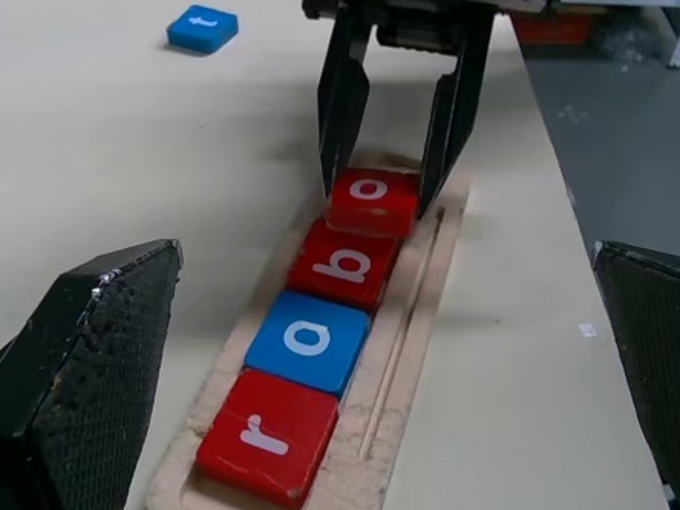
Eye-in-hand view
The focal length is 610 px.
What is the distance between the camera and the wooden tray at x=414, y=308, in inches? 8.1
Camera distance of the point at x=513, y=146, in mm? 274
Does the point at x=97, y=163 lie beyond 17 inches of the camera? No
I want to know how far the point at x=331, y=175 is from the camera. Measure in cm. 22.3
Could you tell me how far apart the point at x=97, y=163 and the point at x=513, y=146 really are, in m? 0.187
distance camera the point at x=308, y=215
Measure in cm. 23.7
